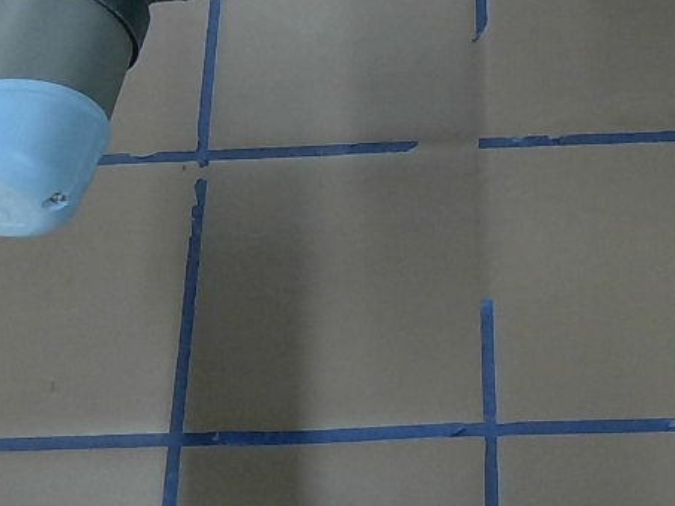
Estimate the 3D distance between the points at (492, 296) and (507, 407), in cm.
8.7
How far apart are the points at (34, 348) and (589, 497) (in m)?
0.451
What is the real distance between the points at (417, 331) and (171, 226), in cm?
22.7
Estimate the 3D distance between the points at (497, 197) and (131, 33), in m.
0.430
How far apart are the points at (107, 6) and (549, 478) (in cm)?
48.5
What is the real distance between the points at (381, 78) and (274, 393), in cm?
28.5
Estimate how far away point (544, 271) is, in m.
0.833
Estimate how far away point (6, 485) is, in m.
0.788
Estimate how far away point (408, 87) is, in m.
0.909
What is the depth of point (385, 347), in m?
0.814
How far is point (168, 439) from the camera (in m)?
0.796
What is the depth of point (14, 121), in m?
0.419
